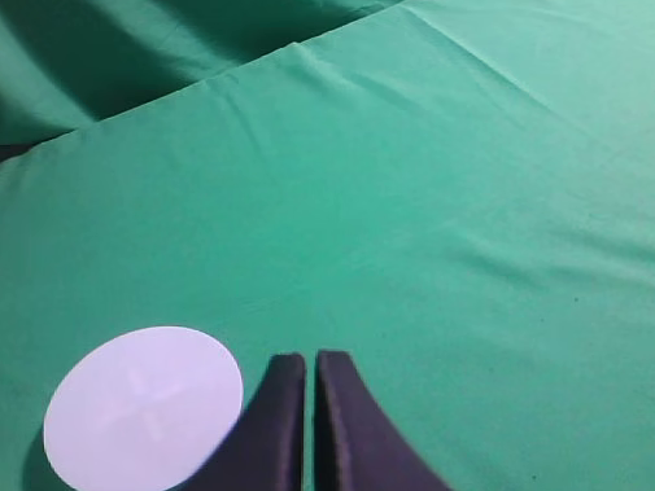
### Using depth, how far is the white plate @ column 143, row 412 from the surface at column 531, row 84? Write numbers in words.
Forty-one centimetres

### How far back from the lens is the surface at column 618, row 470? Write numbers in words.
Thirty centimetres

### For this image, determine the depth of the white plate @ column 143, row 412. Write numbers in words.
Thirty-eight centimetres

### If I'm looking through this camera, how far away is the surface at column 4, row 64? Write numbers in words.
Sixty-three centimetres

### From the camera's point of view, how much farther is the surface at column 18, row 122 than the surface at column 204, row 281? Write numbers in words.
Twenty centimetres

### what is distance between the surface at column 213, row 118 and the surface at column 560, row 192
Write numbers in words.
Thirty-five centimetres

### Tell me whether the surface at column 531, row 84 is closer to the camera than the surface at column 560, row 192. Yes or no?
No

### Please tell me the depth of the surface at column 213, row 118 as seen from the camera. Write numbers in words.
Sixty-four centimetres

